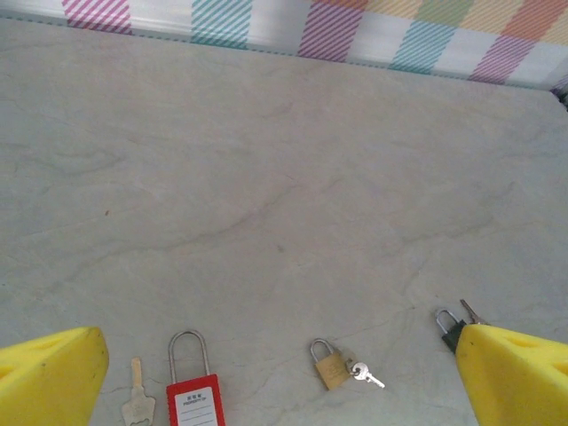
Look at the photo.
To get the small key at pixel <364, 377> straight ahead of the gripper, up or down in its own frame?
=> Down
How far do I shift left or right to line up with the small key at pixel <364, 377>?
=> Right: 3.0 inches
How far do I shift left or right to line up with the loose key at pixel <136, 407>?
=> Left: 4.3 inches
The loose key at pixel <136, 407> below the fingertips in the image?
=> Yes
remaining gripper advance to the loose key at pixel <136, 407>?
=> 4.1 inches
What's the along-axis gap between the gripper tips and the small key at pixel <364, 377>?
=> 5.8 inches
